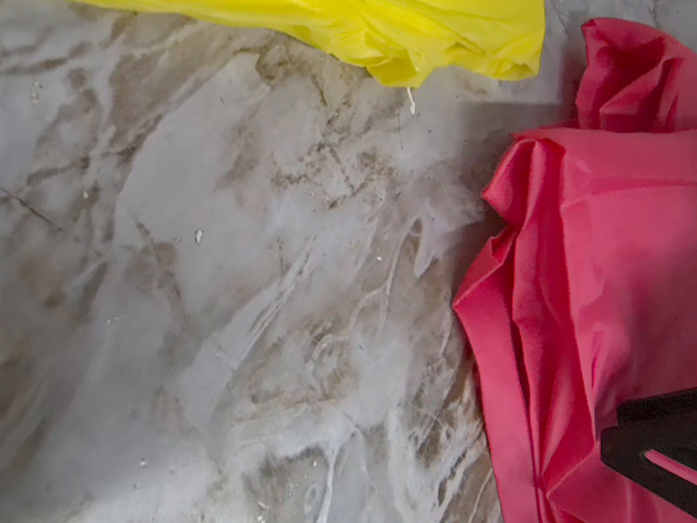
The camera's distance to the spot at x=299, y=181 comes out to eighteen centimetres.
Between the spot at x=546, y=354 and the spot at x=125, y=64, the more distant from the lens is the spot at x=546, y=354.
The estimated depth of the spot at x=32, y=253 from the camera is twelve centimetres.
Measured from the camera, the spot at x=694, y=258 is twenty-eight centimetres away.
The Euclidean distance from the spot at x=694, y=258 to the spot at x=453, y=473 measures fourteen centimetres.
